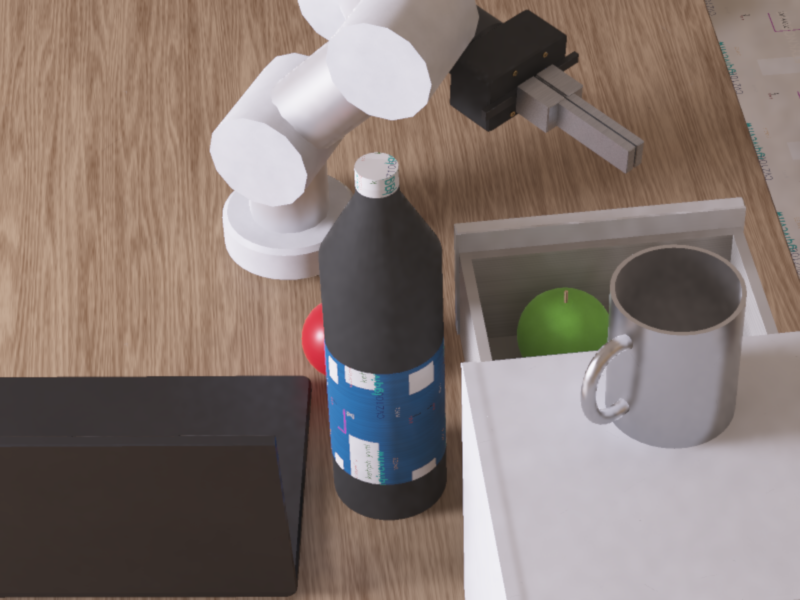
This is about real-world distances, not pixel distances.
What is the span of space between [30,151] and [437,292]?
61.3cm

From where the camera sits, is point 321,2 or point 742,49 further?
point 742,49

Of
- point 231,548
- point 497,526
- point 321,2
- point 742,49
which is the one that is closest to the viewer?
point 497,526

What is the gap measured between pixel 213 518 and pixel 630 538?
0.330 meters

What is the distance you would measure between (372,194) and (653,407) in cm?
25.8

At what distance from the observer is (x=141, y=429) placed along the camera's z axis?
5.819 ft

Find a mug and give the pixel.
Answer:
(669, 367)

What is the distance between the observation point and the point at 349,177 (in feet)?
6.628

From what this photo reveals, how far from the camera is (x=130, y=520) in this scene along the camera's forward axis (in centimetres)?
156.6

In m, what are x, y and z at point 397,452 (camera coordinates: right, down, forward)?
(-0.002, 0.113, 1.661)

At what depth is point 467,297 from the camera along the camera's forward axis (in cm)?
159.1

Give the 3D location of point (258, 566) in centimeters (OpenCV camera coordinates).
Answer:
(-10.2, 19.2, 161.8)

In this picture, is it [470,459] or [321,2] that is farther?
[321,2]

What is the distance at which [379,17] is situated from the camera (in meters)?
1.707

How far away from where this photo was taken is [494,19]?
5.947 ft

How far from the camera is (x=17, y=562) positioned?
5.309ft

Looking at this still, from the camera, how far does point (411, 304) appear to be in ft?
5.147

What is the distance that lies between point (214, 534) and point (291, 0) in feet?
2.619
